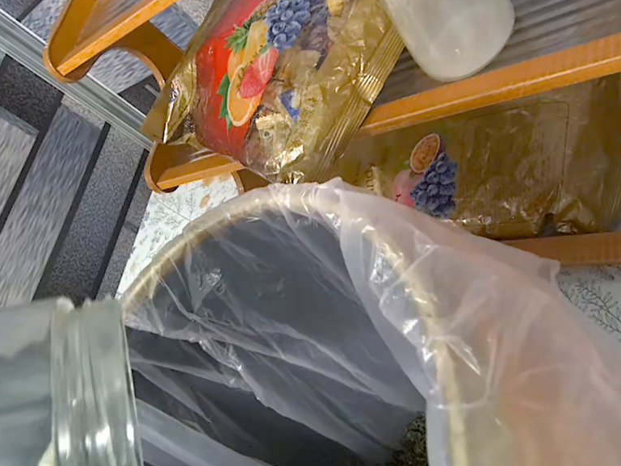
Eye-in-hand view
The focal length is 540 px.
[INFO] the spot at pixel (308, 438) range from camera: 37 cm
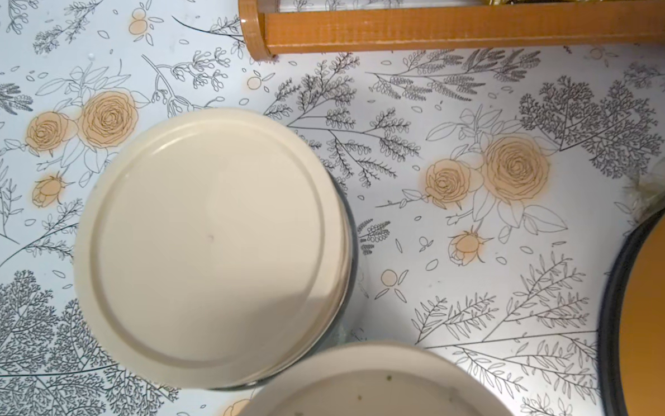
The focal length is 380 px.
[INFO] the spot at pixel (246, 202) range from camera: 12 cm
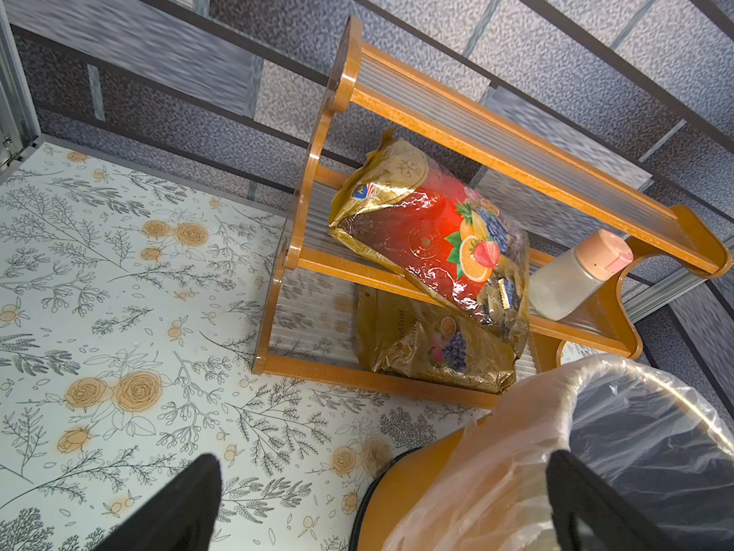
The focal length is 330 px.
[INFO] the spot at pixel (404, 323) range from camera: 47 cm
